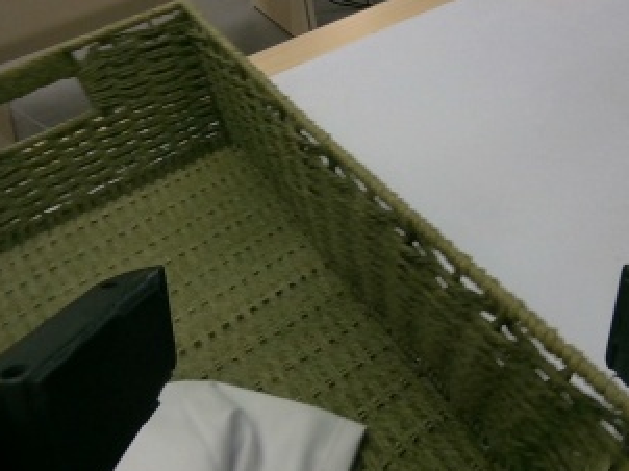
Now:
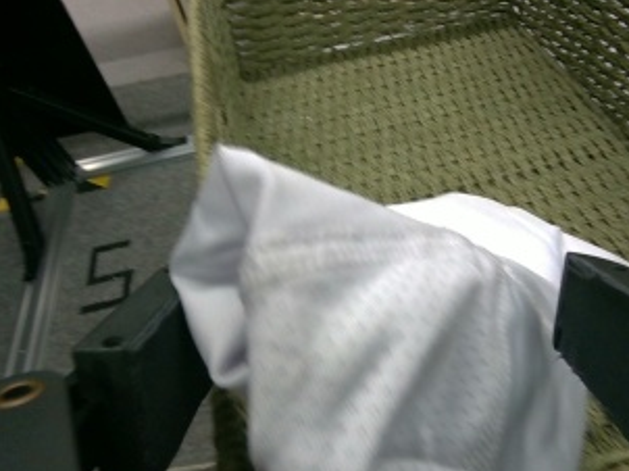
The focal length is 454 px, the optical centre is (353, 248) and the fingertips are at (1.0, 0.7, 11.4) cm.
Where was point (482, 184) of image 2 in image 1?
[188, 350]
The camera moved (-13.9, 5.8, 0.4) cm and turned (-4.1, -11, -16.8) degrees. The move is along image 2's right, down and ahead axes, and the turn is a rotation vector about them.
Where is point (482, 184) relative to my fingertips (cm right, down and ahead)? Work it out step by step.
In image 1: (188, 350)
Lens distortion: small
Without the rotation = (188, 350) rotated by (4.1, 11, 16.8) degrees = (265, 276)
Disparity in x = 265 - 482 = -217 px
Pixels from centre = 265 - 353 = -88 px
Depth = (focal length * move right - pixels from centre * move ahead) / disparity = (454 * (-13.9) - (-88) * 0.4) / (-217) = (-6310.6 - (-35.2)) / (-217) = -6275.4 / (-217) = 28.9 cm
Right of the camera = (x - centre x) * depth / focal length = (482 - 353) * 28.9 / 454 = 8.2 cm
Down from the camera = (y - centre y) * depth / focal length = (184 - 248) * 28.9 / 454 = -4.1 cm
From the fingertips = (right, down, depth) - fingertips = (8.2, -4.1, 28.9) - (1.0, 0.7, 11.4) = (7.2, -4.8, 17.5) cm
Between the fingers? no
